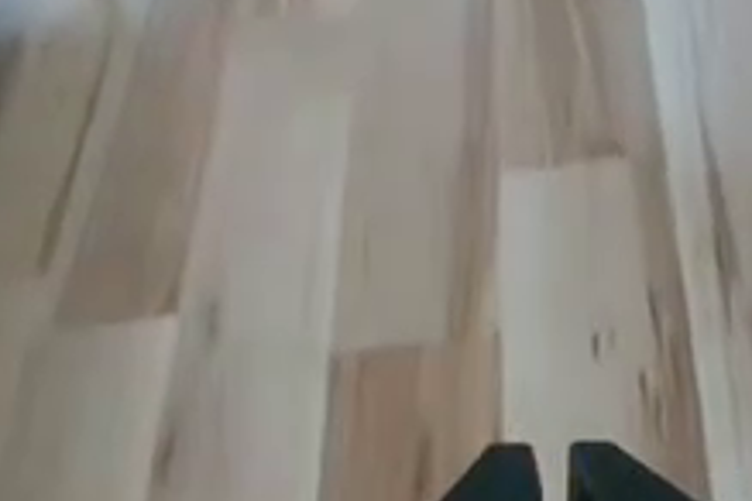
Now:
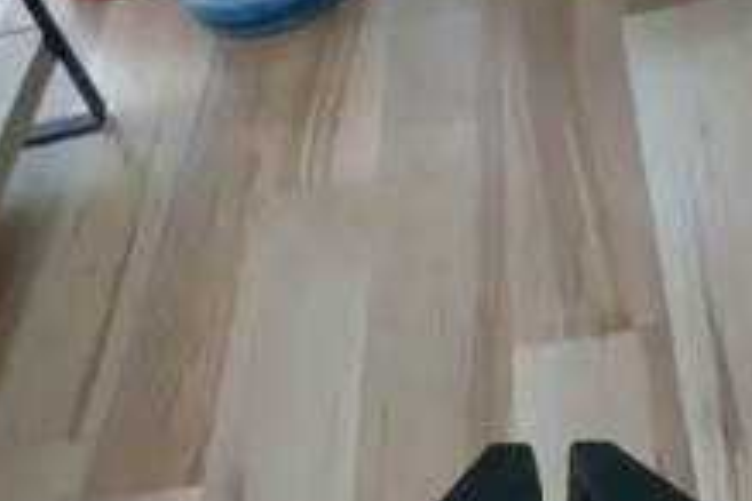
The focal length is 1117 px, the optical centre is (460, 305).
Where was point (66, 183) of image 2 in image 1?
[31, 14]
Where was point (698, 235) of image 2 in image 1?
[695, 60]
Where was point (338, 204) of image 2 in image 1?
[317, 31]
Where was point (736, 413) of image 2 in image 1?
[729, 240]
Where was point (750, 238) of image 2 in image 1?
[749, 64]
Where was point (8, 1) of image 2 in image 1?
out of view
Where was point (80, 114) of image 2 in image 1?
out of view
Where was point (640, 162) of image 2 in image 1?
out of view
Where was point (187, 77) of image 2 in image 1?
out of view
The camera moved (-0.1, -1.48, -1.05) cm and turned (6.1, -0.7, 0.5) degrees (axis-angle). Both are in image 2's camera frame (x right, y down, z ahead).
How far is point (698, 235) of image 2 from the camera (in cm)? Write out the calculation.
Match in image 1: (695, 60)
Lens distortion: small
With the camera's turn undone = (695, 60) rotated by (-6.1, 0.7, -0.5) degrees = (703, 180)
Parallax in y = 180 - 235 = -55 px
Pixels from centre = 180 - 305 = -125 px
Depth = (focal length * move down - pixels from centre * move ahead) / parallax = (1117 * (-1.48) - (-125) * (-1.05)) / (-55) = (-1653.16 - 131.25) / (-55) = -1784.41 / (-55) = 32.4 cm
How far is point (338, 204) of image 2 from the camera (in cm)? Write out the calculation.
Match in image 1: (317, 31)
Lens distortion: small
With the camera's turn undone = (317, 31) rotated by (-6.1, 0.7, -0.5) degrees = (332, 156)
Parallax in y = 156 - 204 = -48 px
Pixels from centre = 156 - 305 = -149 px
Depth = (focal length * move down - pixels from centre * move ahead) / parallax = (1117 * (-1.48) - (-149) * (-1.05)) / (-48) = (-1653.16 - 156.45) / (-48) = -1809.61 / (-48) = 37.7 cm
